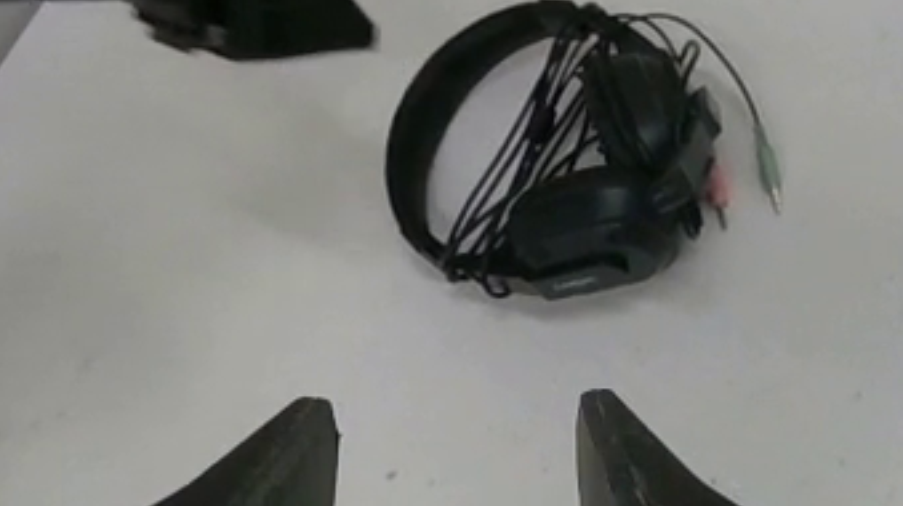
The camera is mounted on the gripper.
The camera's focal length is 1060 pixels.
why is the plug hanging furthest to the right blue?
It isn't blue, that plug is green.
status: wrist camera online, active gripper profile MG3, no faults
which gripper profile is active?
MG3
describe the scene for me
A black wired headset lies on a plain pale surface, with its cord bundled across it and a green and a pink plug sticking out. Two dark gripper fingers come in from the bottom edge, and a blurry black object sits at the upper left.
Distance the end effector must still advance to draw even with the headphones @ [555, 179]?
About 28.7 centimeters.
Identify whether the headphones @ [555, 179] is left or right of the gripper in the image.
Right.
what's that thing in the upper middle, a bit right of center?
It's a pair of black headphones with the cable wrapped around it.
